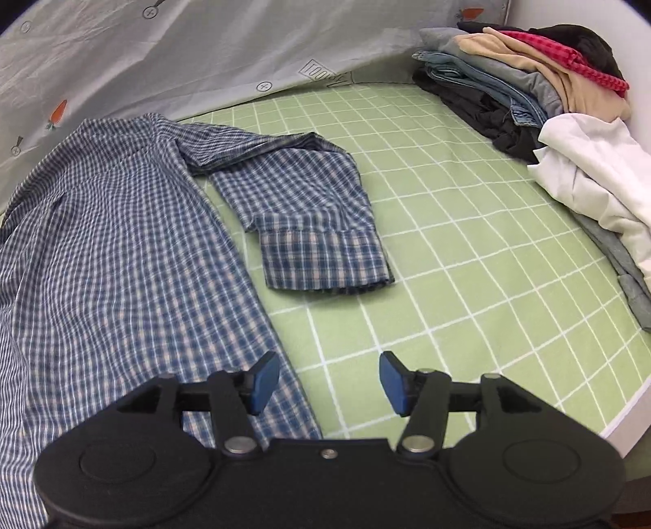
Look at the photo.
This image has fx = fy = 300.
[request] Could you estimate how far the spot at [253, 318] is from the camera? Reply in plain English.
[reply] The estimated depth of the spot at [253, 318] from the camera is 202mm.
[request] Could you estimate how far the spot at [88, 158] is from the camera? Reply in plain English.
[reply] The estimated depth of the spot at [88, 158] from the camera is 338mm.
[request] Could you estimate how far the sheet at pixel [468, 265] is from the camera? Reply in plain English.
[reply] The estimated depth of the sheet at pixel [468, 265] from the camera is 233mm.
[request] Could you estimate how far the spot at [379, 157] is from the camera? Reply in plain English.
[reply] The estimated depth of the spot at [379, 157] from the camera is 327mm.
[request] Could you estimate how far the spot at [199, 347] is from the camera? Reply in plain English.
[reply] The estimated depth of the spot at [199, 347] from the camera is 191mm.
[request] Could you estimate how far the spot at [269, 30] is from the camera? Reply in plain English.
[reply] The estimated depth of the spot at [269, 30] from the camera is 380mm.
